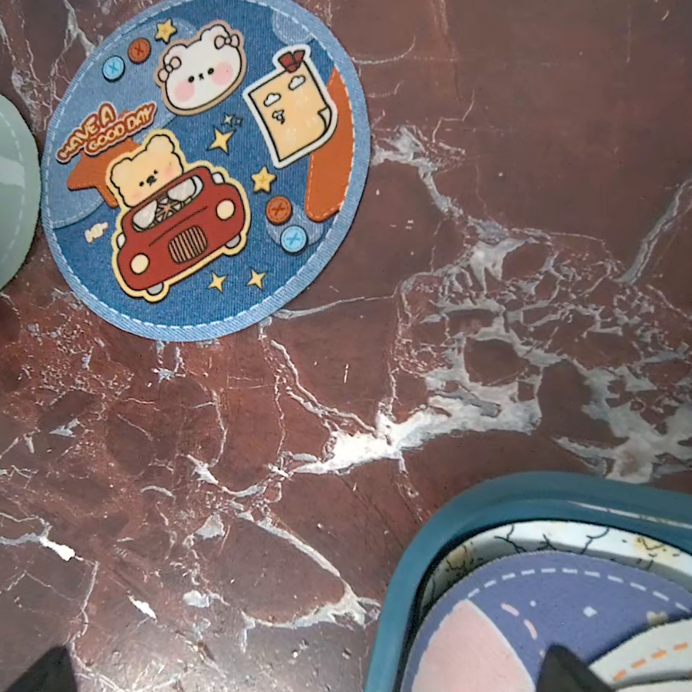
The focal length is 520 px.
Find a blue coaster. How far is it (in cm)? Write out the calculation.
Position in the image: (210, 130)
Opposite edges: (106, 318), (304, 10)
Size in the image = sqrt((304 - 106)^2 + (318 - 10)^2) = 366 px
Real size: about 18.2 cm
Depth = focal length * real size / size in the image = 520 * 18.2 / 366 = 25.9 cm
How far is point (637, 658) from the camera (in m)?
0.188
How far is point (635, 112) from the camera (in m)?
0.234
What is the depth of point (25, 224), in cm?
28.7
